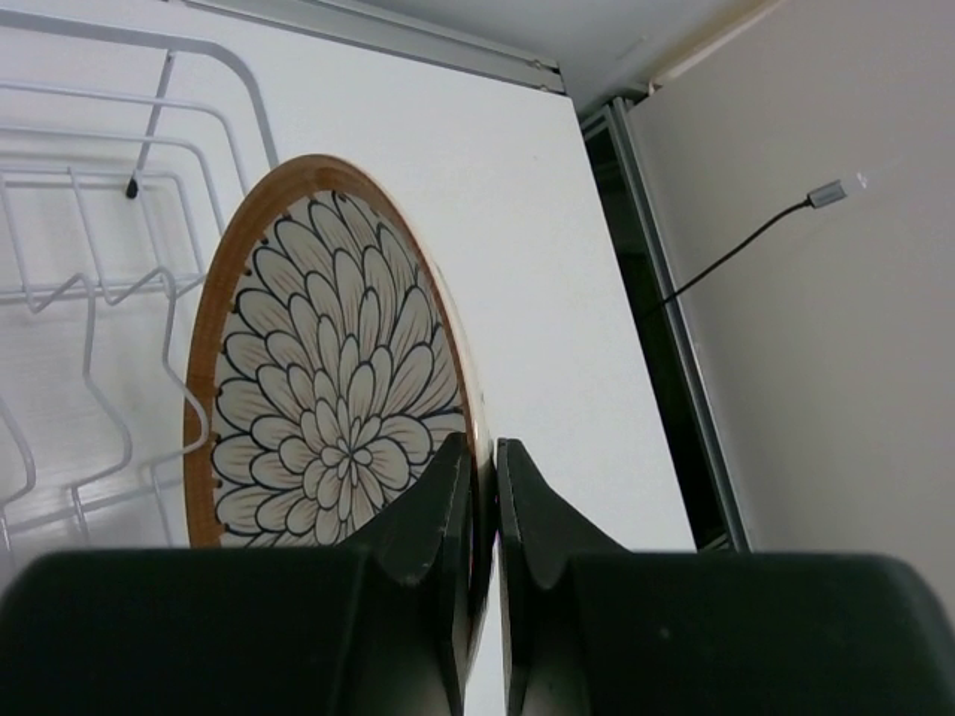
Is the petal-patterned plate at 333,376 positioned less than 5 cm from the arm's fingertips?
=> no
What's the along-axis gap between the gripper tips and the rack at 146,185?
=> 22.8 cm in the pointing direction.
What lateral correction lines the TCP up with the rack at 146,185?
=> I'd say 19.8 cm to the left.
